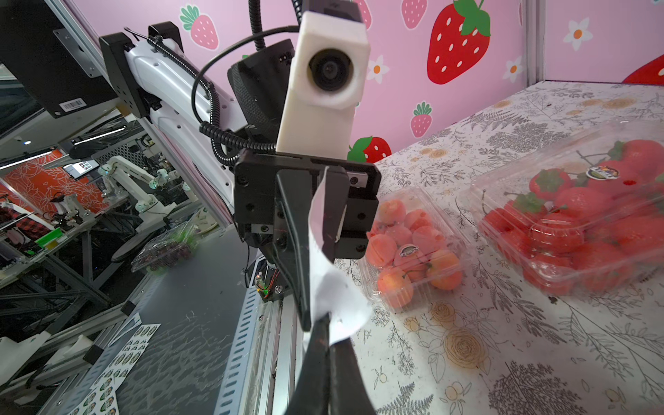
Prompt: L/R offset to the large peach-pink punnet at (413, 247) from the tips? A rough figure will do.
Response: Looks like 11 cm right.

Prompt: The strawberry punnet at (582, 216) right of the gripper? Write 1 for yes and 0 for no.
Response: 1

Prompt: From the fingertips, how far forward (along the gripper axis) is the strawberry punnet at (582, 216)? A rough figure will do.
Response: Close to 15 cm.

Prompt: I'd like the distance from the camera to the large peach-pink punnet at (413, 247). A rough figure will do.
Response: Close to 30 cm.

